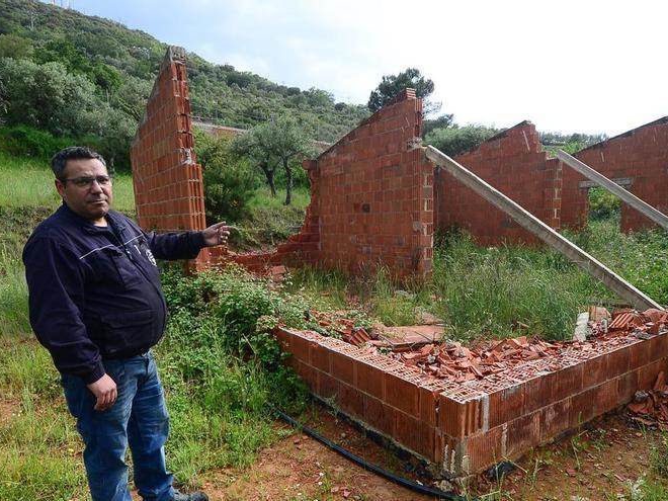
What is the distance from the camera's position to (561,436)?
92.4 inches

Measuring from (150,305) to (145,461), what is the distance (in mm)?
785

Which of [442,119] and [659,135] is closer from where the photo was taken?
[659,135]

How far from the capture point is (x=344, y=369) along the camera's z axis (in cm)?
260

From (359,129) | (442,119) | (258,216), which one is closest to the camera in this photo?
(359,129)

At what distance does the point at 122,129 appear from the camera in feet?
57.5

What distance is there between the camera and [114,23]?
169 feet

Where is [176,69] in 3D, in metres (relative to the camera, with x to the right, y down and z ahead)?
(-1.62, -1.88, 4.56)

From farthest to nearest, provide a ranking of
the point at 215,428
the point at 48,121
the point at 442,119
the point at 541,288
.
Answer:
the point at 442,119
the point at 48,121
the point at 541,288
the point at 215,428

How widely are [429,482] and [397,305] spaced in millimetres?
2715

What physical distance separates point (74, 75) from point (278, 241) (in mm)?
14868

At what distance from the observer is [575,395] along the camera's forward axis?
7.79 ft

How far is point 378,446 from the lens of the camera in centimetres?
240

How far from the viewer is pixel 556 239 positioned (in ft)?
14.2

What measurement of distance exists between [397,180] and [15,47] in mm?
24941

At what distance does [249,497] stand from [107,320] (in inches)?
42.4

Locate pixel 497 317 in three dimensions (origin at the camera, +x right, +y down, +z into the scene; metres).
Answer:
(1.52, 0.62, 3.88)

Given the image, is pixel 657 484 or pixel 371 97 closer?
pixel 657 484

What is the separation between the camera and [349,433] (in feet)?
8.39

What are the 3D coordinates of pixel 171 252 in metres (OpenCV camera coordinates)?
(-0.93, 0.01, 2.54)

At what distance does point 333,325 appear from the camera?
3.42 m

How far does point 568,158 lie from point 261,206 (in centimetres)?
1051

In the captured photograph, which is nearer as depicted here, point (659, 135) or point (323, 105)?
point (659, 135)
